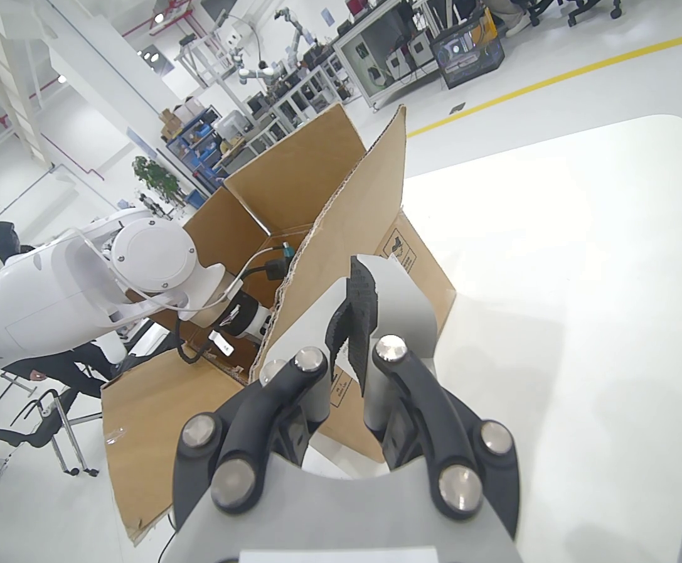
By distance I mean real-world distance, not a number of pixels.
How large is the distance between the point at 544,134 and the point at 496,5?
2059 mm

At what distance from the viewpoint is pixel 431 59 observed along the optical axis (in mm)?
3166

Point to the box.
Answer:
[314,210]

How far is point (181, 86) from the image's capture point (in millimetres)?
5712

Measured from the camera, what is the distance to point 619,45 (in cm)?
176.0

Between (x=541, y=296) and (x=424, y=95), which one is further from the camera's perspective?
(x=424, y=95)

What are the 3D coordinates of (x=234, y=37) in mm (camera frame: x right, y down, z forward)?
(-1999, -4510, 5489)

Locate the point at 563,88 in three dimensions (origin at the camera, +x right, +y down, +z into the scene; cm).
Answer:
(145.8, -127.0, 183.4)

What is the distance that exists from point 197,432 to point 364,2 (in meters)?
4.801

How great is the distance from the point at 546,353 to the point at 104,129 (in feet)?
24.362

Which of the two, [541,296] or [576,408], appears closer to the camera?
[576,408]

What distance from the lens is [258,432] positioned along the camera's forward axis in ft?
0.218

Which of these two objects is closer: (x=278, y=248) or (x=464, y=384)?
(x=464, y=384)

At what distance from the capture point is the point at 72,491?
213.8 centimetres

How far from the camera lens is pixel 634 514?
0.193 meters

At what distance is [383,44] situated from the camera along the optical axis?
354.4 centimetres

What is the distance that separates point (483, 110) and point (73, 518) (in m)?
4.181

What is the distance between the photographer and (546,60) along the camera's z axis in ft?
7.278
